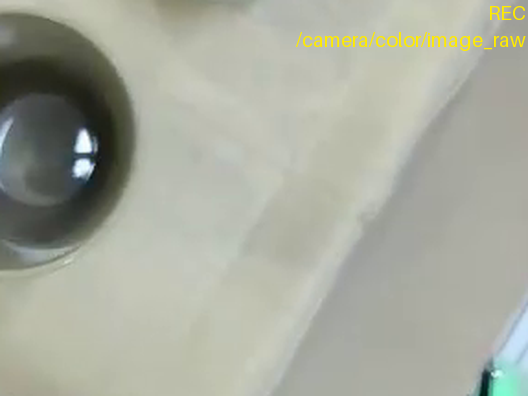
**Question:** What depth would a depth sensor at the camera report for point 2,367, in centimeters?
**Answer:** 35.2 cm

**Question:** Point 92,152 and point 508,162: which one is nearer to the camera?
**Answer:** point 92,152

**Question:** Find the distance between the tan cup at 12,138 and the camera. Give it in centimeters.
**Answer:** 35.1 cm

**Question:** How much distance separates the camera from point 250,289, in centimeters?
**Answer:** 38.9 cm

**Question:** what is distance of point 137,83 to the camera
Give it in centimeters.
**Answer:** 36.6 cm

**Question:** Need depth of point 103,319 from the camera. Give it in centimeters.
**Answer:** 36.9 cm

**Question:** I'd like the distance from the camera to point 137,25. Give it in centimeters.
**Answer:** 36.4 cm

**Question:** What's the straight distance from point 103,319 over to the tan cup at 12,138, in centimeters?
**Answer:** 11.5 cm

